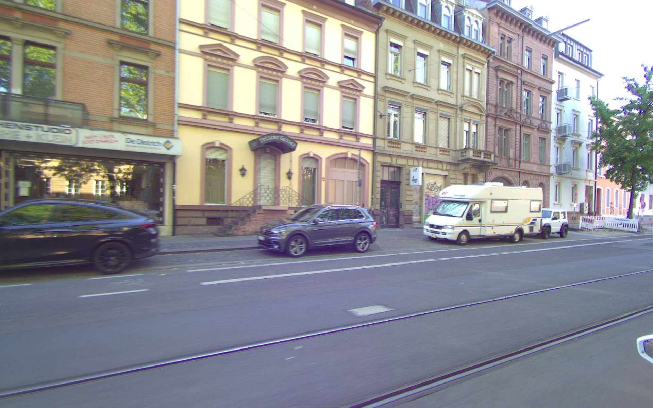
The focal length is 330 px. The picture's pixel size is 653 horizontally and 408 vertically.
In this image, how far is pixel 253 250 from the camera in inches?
456

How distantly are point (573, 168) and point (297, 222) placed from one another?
3438 cm

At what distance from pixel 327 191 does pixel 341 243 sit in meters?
7.44

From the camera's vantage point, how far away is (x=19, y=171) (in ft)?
52.9

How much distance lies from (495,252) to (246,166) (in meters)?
11.4

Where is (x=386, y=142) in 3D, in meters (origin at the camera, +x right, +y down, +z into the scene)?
(3.53, -3.77, 20.63)

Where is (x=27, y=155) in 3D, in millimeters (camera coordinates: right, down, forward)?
(-10843, -1762, 12050)

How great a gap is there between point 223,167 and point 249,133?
2.04 metres

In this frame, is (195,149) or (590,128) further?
(590,128)

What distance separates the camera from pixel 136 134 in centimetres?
1228

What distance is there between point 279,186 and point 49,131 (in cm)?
915

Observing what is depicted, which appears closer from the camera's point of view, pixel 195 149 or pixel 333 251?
pixel 333 251

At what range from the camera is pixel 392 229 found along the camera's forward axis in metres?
19.1

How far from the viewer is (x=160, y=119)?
46.8 feet

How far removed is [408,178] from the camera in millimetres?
21447

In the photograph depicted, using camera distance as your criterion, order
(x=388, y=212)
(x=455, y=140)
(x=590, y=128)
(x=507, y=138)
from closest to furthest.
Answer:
(x=388, y=212)
(x=455, y=140)
(x=507, y=138)
(x=590, y=128)

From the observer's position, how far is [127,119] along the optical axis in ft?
44.5

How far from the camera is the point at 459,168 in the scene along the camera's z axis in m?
24.3

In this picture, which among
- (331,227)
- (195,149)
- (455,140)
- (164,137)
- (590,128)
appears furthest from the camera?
(590,128)

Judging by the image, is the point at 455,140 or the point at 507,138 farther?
the point at 507,138

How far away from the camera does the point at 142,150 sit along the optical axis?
1241cm

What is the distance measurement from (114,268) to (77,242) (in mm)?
962

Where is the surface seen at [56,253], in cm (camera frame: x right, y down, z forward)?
(-600, 99, 737)
